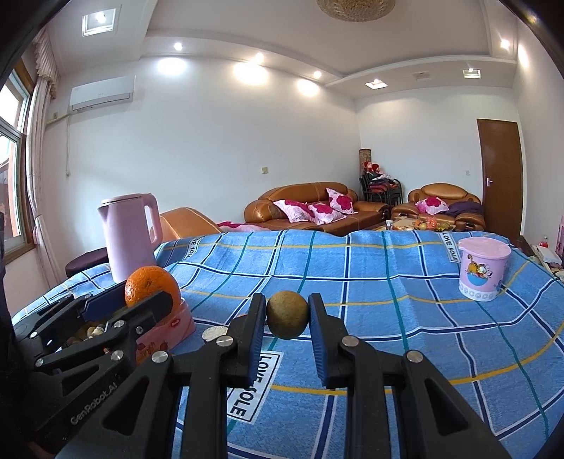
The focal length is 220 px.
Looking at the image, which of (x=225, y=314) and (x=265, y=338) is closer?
(x=265, y=338)

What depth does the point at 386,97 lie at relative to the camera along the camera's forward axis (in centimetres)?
338.0

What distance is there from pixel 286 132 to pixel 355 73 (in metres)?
1.808

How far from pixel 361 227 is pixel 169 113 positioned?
9.124 feet

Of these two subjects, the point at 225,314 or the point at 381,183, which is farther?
the point at 381,183

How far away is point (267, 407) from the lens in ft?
0.507

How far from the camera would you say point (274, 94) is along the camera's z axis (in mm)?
2719

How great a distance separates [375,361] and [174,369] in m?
0.073

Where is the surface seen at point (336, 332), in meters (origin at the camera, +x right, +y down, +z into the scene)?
(0.022, 0.038, 0.084)

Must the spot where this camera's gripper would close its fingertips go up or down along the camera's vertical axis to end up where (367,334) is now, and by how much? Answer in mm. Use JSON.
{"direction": "down", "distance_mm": 75}

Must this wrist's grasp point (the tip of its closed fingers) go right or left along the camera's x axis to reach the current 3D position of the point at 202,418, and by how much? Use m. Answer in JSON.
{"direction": "left", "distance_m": 0.023}

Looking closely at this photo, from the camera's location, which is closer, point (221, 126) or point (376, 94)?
point (221, 126)

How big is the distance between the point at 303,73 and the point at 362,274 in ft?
12.621

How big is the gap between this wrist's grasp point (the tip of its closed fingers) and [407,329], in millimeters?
186

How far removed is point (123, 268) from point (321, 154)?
3585 millimetres

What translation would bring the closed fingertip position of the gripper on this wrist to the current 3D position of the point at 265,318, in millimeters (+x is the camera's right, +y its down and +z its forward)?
(-12, 5, -14)

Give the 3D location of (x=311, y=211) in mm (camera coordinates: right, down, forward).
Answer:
(320, -379, 2585)

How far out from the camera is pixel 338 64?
262.0cm

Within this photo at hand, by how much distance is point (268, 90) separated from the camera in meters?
2.655

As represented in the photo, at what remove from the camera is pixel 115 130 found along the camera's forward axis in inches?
61.45

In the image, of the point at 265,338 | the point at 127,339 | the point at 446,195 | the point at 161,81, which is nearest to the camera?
the point at 127,339

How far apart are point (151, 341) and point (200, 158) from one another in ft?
8.196

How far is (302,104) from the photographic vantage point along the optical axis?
3.067 meters

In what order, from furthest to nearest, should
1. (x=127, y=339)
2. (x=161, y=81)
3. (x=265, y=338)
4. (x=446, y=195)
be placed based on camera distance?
(x=446, y=195) → (x=161, y=81) → (x=265, y=338) → (x=127, y=339)

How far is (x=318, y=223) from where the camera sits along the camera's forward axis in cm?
247.3

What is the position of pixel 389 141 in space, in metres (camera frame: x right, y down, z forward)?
(2.109, -2.031, 3.637)

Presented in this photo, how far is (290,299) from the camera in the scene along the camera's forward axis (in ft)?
0.368
